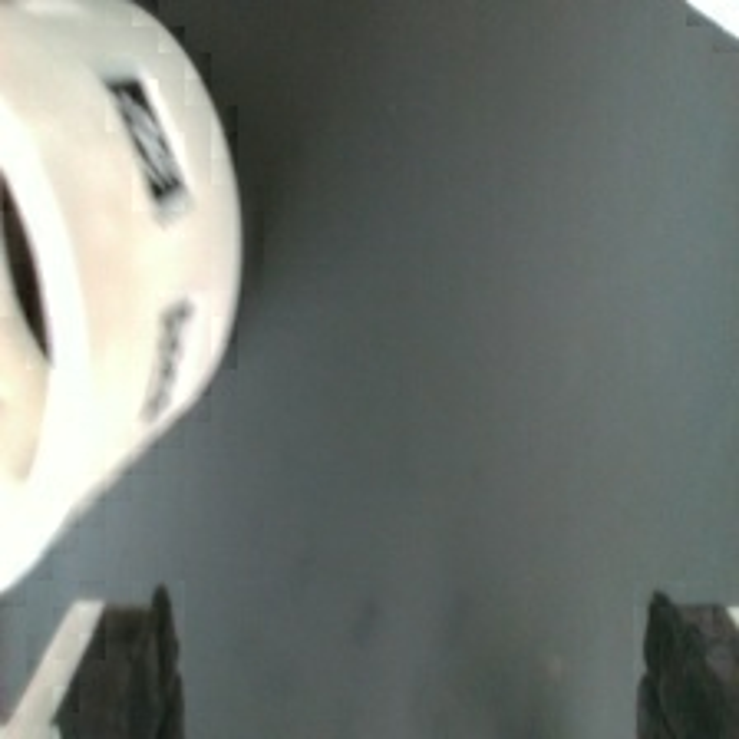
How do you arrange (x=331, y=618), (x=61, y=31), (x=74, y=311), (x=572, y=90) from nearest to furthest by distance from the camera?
(x=74, y=311)
(x=61, y=31)
(x=572, y=90)
(x=331, y=618)

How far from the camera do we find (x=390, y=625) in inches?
8.78

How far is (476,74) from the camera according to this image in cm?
19.5

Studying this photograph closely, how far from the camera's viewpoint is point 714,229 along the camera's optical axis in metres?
0.211

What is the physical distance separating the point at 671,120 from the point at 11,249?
249 millimetres

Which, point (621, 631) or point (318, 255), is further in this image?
point (621, 631)

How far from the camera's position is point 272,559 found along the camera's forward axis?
21.5 centimetres

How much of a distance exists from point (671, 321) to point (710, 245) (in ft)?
0.074

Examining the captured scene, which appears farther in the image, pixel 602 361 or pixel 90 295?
pixel 602 361

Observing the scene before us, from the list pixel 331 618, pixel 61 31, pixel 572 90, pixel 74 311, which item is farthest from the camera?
pixel 331 618

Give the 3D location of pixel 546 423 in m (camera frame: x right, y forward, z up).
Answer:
(0.071, 0.216, -0.014)

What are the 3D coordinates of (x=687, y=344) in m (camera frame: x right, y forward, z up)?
(0.130, 0.217, 0.004)

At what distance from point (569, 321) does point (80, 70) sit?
17.5 cm

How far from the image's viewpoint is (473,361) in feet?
0.690

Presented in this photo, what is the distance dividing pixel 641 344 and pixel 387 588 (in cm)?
11.9

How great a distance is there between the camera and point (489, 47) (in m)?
0.194

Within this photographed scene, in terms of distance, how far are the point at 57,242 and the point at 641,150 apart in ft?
0.650

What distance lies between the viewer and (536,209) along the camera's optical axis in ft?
0.669

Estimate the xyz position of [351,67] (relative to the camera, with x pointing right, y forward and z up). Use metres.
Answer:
(-0.009, 0.191, 0.061)

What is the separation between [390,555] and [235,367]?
77mm

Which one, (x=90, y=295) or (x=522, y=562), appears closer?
(x=90, y=295)

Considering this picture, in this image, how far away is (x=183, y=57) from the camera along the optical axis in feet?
0.577

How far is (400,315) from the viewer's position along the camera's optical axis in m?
0.205
